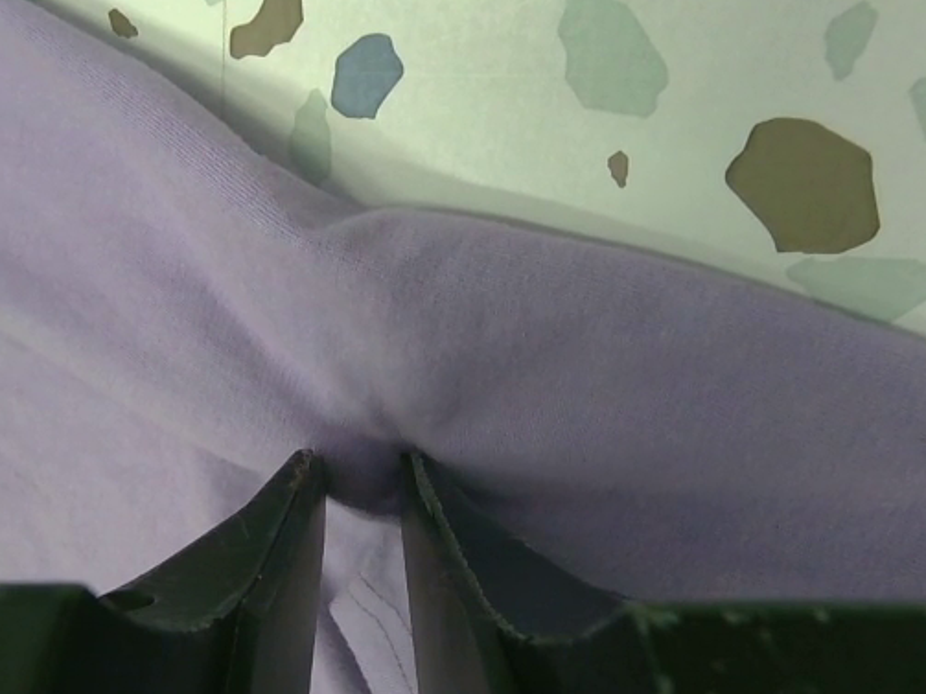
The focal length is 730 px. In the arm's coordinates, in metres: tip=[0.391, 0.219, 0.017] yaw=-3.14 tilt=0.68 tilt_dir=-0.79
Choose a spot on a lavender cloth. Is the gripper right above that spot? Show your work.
Lavender cloth: pixel (61, 319)
Spot straight below the gripper: (371, 456)
Gap right in the picture: about -0.095 m
Gap up in the picture: about 0.014 m
Picture right, in the arm's axes = (cos(yaw), sin(yaw)) = (cos(-3.14), sin(-3.14)) = (-1.000, -0.002)
Picture up, in the arm's axes = (-sin(yaw), cos(yaw)) = (0.002, -1.000)
Move = gap right * picture right + gap up * picture up = -0.095 * (-1.000, -0.002) + 0.014 * (0.002, -1.000) = (0.095, -0.014) m
Goal = tip + move = (0.391, 0.219) + (0.095, -0.014) = (0.486, 0.205) m
Length of the move = sqrt(0.095^2 + (-0.014)^2) = 0.096 m
Lined up (within 0.02 m)? 0.096 >= 0.02, so no
